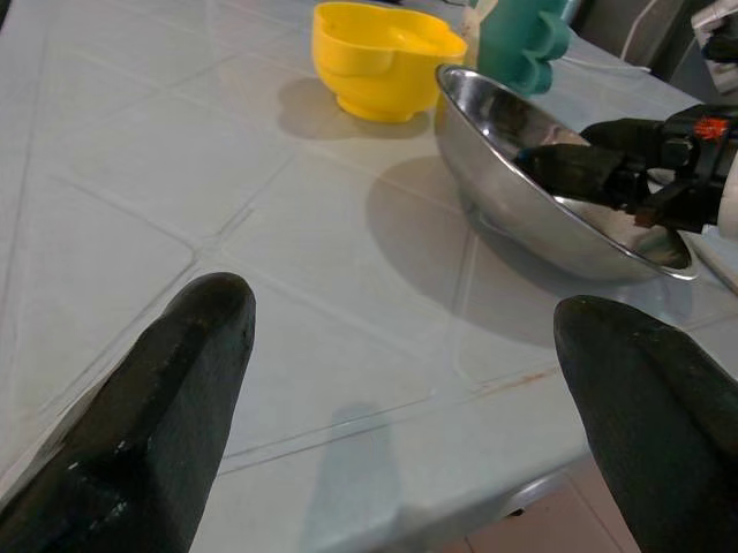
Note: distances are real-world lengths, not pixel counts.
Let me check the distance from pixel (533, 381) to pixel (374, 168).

6.3 inches

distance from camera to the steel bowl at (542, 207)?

7.5 inches

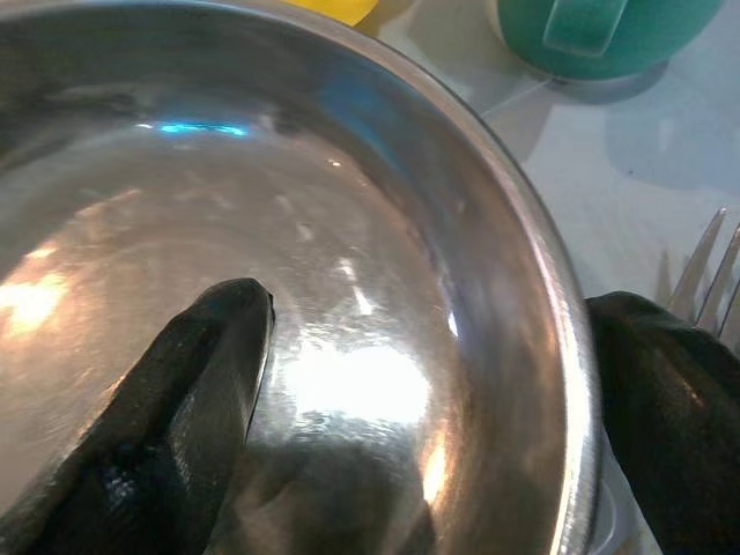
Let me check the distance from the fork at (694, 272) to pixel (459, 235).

2.7 inches

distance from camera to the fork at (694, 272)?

4.8 inches

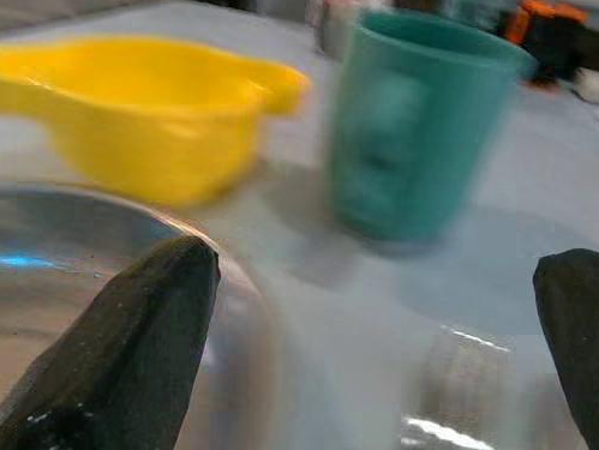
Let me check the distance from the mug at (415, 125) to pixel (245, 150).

3.2 inches

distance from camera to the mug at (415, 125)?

7.3 inches

